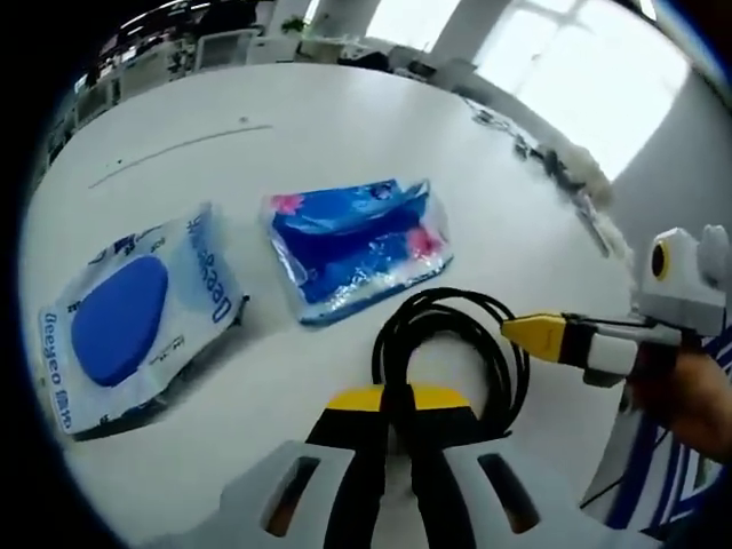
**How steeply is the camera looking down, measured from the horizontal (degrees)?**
54 deg.

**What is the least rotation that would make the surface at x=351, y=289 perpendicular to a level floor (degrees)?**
84 deg.

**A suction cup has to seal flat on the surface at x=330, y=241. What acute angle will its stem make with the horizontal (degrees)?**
28 deg.

